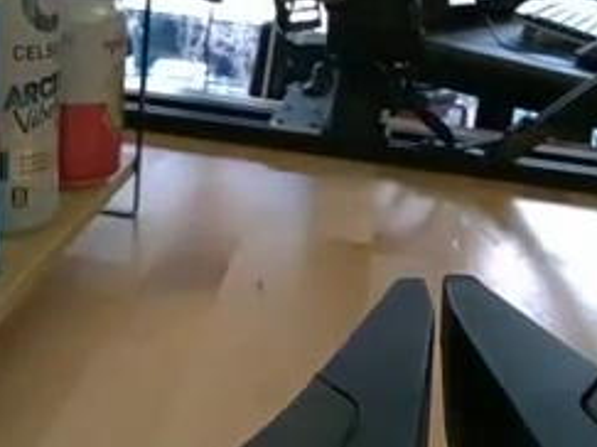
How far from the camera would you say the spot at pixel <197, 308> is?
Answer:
about 47.5 centimeters
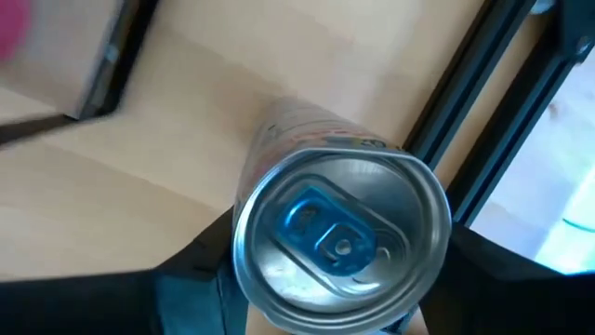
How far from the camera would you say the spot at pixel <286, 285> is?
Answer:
about 7.8 centimeters
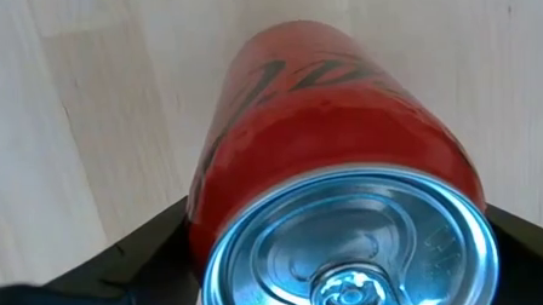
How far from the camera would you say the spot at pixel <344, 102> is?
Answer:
about 7.4 centimeters
